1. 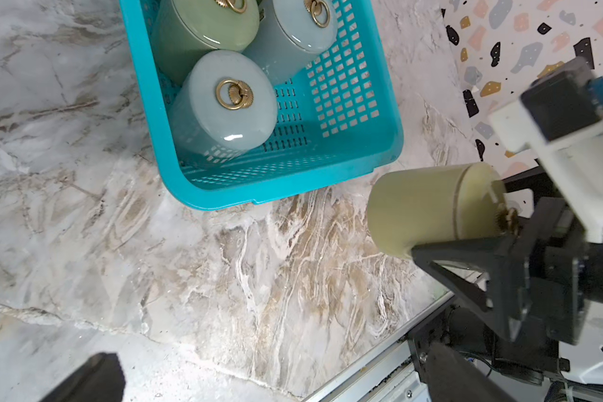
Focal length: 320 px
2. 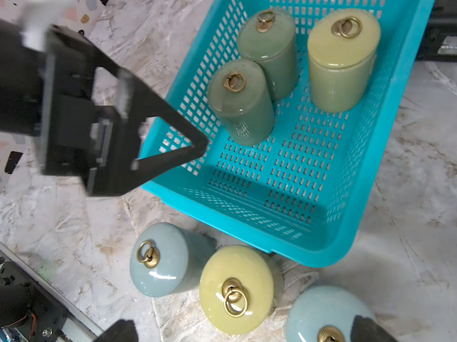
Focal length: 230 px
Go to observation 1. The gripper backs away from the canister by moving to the right.
